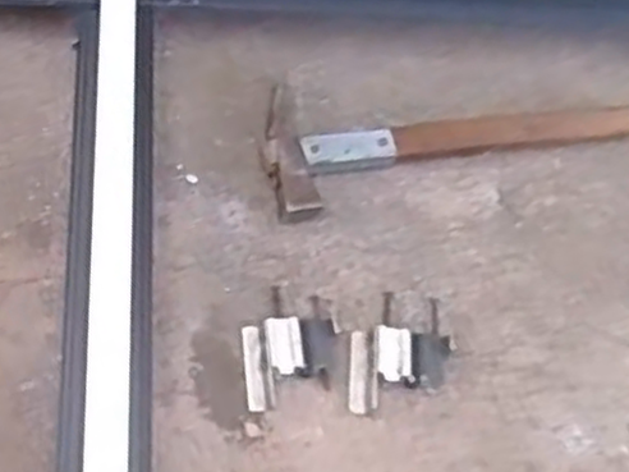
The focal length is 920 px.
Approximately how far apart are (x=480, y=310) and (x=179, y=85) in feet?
1.03

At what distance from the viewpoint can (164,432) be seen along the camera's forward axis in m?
0.70

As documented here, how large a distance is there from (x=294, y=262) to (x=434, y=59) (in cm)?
23.6

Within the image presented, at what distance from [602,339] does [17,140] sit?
1.624 ft

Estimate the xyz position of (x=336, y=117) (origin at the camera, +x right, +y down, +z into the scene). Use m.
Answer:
(0.016, -0.106, 0.831)

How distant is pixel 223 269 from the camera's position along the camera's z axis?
758 mm

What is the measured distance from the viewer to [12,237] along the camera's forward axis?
0.73 m

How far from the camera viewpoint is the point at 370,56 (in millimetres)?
857

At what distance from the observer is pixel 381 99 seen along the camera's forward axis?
2.782 feet

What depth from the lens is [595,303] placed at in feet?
2.66

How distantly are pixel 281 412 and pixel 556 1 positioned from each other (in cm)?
41.8

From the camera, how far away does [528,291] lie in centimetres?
80.4

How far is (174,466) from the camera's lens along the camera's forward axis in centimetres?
69.6

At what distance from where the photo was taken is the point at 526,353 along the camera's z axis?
0.78 metres

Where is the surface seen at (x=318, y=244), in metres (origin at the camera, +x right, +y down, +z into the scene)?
(-0.001, 0.006, 0.780)

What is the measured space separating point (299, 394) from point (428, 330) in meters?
0.12

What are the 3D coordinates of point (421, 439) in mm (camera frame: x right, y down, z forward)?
(71, 147, 741)

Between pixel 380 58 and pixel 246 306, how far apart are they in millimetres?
268
